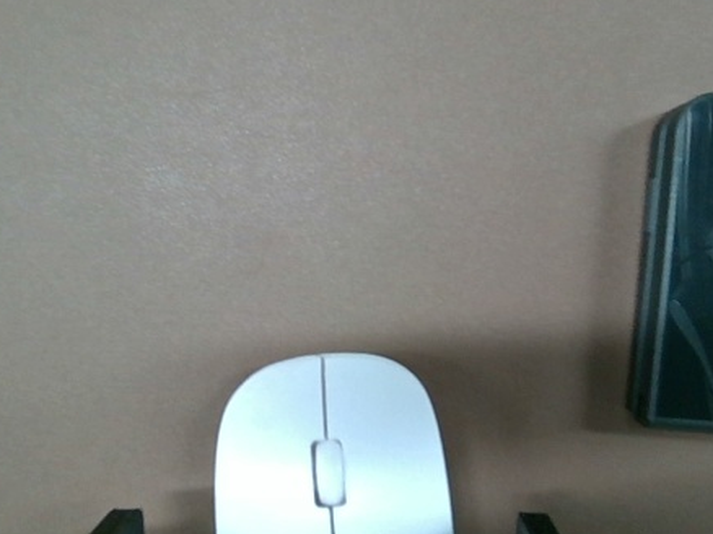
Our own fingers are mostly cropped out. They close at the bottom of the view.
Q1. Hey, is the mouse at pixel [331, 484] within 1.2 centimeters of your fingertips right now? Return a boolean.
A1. false

